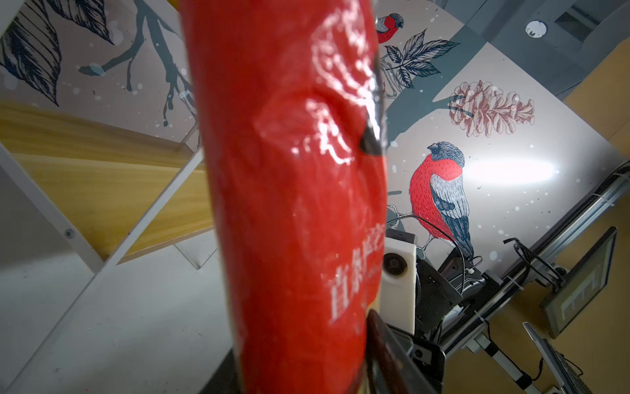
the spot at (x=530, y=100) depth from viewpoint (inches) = 26.0
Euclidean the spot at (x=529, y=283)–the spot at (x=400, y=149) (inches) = 20.6
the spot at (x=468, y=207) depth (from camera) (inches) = 27.4
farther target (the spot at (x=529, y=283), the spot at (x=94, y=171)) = spot at (x=529, y=283)
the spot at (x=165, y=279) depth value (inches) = 15.6
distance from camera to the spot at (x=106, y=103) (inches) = 20.5
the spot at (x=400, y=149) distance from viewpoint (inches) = 28.8
